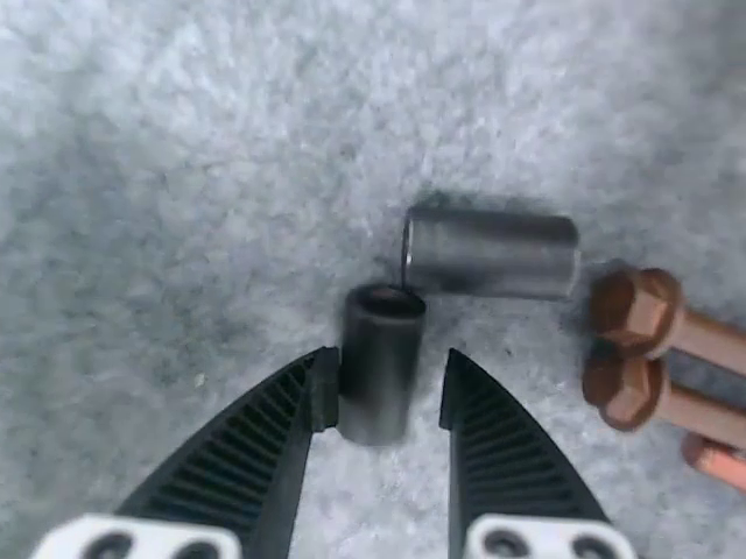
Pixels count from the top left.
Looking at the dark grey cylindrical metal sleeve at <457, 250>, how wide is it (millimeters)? 17 millimeters
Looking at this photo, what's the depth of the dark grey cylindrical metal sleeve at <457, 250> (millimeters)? 104 millimeters
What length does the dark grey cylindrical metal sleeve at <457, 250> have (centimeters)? 3.5 centimeters
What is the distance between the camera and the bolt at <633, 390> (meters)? 0.116 meters
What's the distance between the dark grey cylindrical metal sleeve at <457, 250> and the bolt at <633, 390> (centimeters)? 5.2 centimeters
